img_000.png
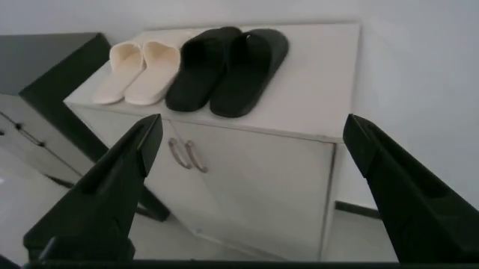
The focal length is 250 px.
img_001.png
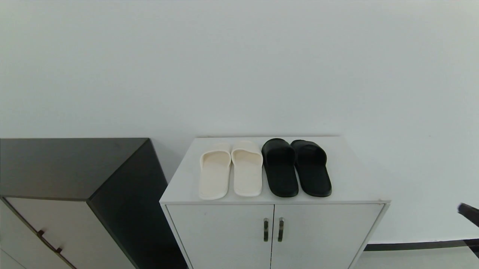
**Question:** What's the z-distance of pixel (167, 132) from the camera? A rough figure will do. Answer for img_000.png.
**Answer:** The depth is 17 in.

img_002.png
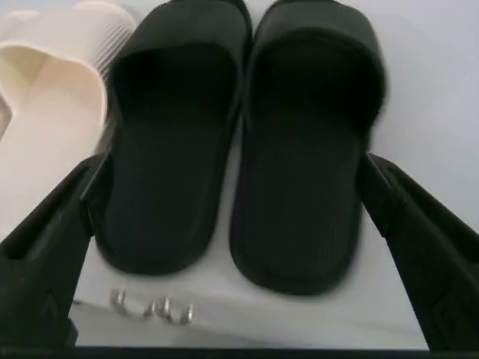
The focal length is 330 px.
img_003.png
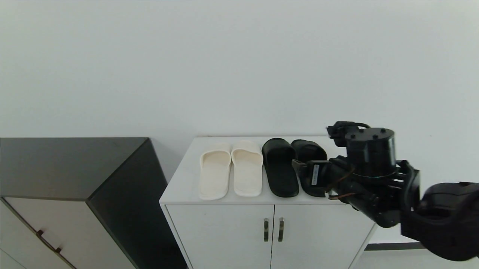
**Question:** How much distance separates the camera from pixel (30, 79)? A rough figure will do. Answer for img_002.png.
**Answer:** Depth: 11 in.

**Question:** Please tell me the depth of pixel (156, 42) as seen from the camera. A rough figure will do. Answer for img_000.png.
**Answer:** Roughly 18 in.

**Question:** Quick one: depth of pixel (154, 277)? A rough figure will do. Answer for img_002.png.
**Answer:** It's roughly 9 in from the lens.

